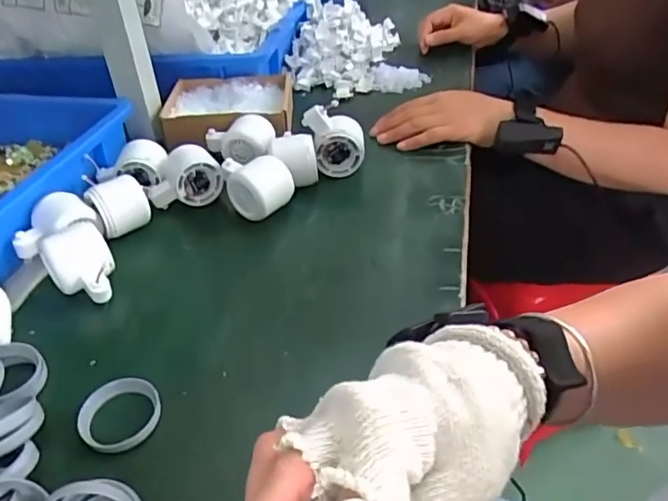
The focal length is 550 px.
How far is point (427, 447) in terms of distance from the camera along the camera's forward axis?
230 millimetres

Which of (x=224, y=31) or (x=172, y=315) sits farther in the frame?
(x=224, y=31)

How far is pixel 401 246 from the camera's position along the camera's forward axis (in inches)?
21.81

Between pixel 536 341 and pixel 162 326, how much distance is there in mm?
311

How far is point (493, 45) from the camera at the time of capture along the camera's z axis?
41.51 inches

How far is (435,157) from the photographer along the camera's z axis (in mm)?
683

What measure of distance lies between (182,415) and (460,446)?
248 millimetres

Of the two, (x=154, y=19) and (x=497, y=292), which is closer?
(x=154, y=19)

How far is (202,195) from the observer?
0.624m

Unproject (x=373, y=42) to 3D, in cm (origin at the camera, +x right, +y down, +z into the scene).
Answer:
(7.0, -37.8, 100.9)

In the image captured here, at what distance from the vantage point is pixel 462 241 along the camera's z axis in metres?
0.555

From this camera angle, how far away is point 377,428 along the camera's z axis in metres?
0.225

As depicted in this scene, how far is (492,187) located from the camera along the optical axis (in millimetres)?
783

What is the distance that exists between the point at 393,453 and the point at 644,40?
82.2 centimetres

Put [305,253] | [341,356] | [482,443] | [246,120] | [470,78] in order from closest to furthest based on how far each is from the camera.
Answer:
[482,443] → [341,356] → [305,253] → [246,120] → [470,78]

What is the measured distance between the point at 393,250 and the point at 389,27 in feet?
2.242

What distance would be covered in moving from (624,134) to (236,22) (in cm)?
58.4

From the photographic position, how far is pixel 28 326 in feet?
1.612

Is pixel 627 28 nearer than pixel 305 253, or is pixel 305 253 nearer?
pixel 305 253

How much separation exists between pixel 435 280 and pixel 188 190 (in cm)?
29.5

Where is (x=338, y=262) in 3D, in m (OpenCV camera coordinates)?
(0.004, 0.012, 0.524)

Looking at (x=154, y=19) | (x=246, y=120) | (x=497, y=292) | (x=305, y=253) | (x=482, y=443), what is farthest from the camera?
(x=497, y=292)

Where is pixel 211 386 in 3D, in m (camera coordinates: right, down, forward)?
(-0.096, 0.107, 0.425)
